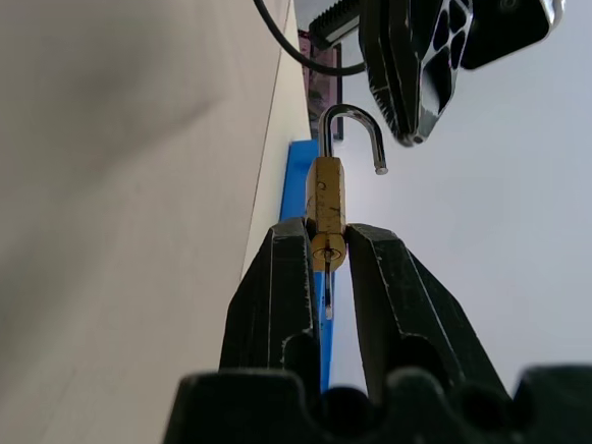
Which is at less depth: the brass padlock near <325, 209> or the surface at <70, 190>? Should be the brass padlock near <325, 209>.
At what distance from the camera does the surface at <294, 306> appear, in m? It's about 0.066 m away.
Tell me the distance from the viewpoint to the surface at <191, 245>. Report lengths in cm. About 23.7 cm from the camera.
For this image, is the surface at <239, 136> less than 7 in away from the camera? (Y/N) N.
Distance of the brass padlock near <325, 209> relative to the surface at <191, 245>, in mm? I'd say 147 mm.
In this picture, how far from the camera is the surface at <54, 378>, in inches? Maybe 5.4 in.
